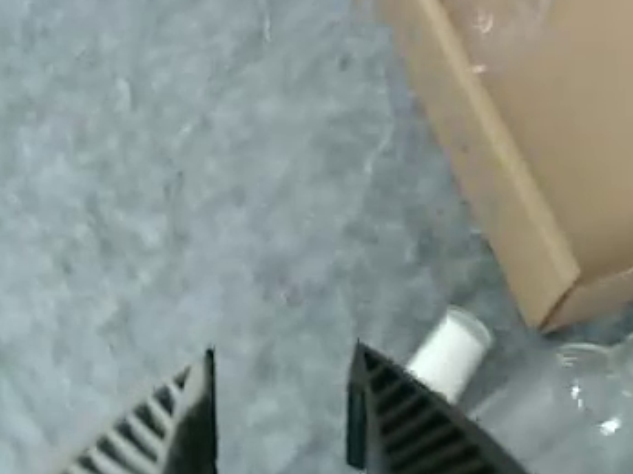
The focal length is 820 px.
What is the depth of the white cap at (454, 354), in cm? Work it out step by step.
Actual size ≈ 1.8 cm
Edge pixels: (429, 335), (475, 369)
Size in the image = √((475 − 429)² + (369 − 335)²) = 57 px
Distance = focal length × actual size ÷ size in the image = 820 × 1.8 ÷ 57 = 25.9 cm
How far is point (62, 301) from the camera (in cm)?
29.7
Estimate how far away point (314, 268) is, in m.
0.29
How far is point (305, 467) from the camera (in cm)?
27.2
